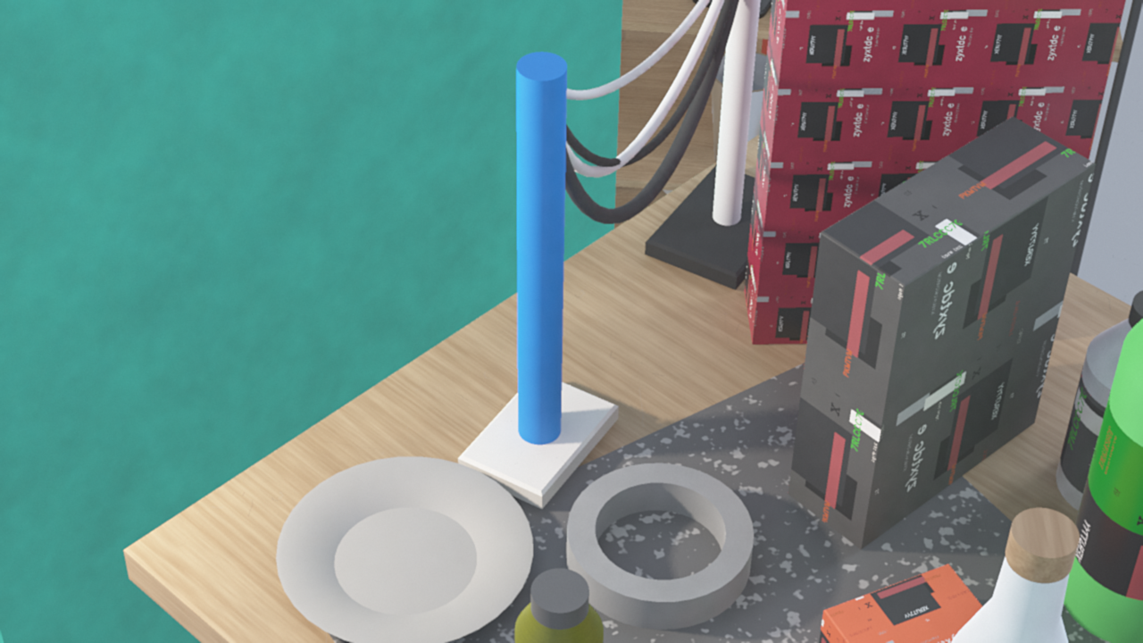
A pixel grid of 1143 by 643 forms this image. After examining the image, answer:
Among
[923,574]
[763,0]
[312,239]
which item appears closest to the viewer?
[923,574]

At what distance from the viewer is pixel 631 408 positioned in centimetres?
128.4

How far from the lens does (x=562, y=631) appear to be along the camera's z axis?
103.6cm

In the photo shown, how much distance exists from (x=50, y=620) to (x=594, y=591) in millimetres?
496

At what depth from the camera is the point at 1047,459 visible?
125.6 centimetres

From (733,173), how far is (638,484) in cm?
26.7

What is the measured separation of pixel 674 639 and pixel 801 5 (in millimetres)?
368

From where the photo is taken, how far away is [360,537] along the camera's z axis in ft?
3.915

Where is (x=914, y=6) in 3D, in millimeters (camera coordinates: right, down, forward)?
(196, -180, 1158)

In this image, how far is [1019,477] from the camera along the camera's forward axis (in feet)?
4.082

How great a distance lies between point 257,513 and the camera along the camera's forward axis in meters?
1.213

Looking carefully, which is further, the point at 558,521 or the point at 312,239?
the point at 312,239

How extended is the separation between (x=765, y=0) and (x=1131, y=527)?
1.017 metres

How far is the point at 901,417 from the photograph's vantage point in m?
1.139

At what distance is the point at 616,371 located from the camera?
1310mm

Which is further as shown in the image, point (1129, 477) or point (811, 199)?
point (811, 199)

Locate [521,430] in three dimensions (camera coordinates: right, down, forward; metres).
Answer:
(-0.031, 0.066, 1.237)
